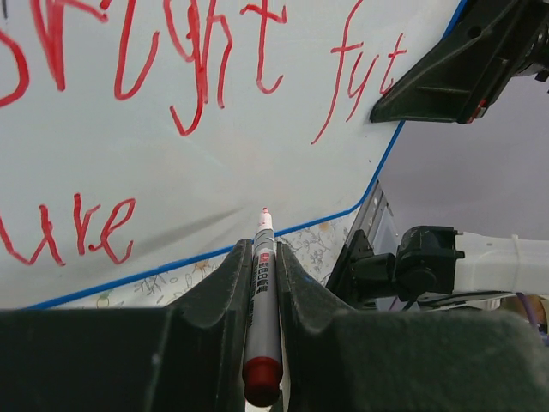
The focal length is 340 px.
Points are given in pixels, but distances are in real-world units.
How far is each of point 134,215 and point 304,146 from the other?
4.46 inches

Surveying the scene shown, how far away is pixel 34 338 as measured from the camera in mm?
32

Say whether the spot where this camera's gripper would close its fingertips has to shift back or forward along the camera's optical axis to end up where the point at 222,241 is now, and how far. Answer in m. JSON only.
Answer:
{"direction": "forward", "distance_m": 0.088}

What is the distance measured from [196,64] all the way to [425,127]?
1.954 feet

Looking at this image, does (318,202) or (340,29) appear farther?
(318,202)

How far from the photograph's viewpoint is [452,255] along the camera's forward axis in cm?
39.8

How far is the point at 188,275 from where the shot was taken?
0.887 feet

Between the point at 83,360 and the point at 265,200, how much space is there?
0.672 feet

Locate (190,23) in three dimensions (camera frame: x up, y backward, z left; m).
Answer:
(0.074, -0.132, 0.031)

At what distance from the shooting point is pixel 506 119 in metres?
0.570

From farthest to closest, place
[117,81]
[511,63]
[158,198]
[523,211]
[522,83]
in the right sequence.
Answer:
[523,211] > [522,83] > [511,63] > [158,198] > [117,81]

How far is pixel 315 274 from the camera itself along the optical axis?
43.0 cm

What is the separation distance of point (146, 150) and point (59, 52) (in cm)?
5.3

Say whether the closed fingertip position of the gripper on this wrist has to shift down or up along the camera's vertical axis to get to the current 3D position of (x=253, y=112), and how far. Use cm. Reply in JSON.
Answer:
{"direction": "up", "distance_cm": 7.0}

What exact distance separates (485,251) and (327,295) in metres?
0.395

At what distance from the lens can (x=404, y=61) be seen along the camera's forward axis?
219 millimetres

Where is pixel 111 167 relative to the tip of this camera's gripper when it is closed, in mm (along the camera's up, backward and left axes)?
(37, -4, 70)

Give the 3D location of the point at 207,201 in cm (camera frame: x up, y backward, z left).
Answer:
(0.5, -20.4, 3.7)

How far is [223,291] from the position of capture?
0.293 ft

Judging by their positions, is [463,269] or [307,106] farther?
[463,269]

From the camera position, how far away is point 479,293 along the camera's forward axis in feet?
1.446

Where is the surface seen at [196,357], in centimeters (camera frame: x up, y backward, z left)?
(-2.1, -4.7, 1.0)

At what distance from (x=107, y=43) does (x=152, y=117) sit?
3.5 cm

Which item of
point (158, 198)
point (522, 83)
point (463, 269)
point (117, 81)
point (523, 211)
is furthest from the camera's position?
point (523, 211)

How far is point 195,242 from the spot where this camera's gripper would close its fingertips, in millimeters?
86

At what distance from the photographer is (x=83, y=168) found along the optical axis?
14.6 cm
